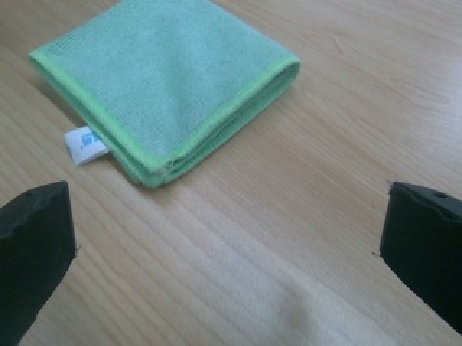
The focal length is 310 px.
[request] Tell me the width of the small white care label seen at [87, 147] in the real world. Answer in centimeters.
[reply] I'd put it at 1.8 centimeters.
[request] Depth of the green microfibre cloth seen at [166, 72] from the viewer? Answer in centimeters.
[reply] It's about 18.3 centimeters away.
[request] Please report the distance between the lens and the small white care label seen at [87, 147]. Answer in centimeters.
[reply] Estimated at 17.2 centimeters.
